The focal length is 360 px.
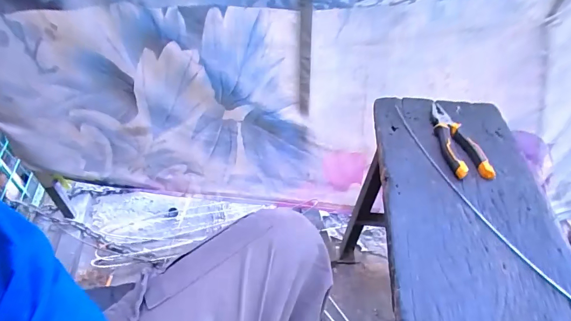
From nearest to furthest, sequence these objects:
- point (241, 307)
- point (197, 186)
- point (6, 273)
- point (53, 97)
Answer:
point (6, 273) < point (241, 307) < point (53, 97) < point (197, 186)

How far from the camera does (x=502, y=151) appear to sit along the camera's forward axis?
63.8cm

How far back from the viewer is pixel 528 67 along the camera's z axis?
0.855m

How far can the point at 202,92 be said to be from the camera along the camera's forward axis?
2.833ft

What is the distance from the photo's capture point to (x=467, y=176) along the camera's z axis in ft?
1.935

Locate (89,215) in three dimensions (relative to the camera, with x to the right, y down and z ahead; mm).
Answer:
(-570, 160, 1048)

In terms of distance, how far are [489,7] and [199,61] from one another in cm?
66.0

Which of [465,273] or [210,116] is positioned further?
[210,116]

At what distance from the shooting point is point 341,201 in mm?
1001

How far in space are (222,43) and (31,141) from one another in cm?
48.5

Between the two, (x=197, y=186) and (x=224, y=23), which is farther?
(x=197, y=186)

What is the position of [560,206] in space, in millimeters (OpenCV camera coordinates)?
(729, 121, 957)

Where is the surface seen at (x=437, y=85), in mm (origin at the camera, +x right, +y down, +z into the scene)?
(386, -191, 915)

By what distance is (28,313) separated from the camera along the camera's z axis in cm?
27.6

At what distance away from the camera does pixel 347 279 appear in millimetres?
905

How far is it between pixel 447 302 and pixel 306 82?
0.586 meters

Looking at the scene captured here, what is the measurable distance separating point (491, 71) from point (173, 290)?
0.864m

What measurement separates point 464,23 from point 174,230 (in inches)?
34.91

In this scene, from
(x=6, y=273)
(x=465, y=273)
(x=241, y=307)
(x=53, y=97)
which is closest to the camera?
(x=6, y=273)

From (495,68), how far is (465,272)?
611 mm

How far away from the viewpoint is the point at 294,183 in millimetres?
1007

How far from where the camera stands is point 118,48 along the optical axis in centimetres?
75.4
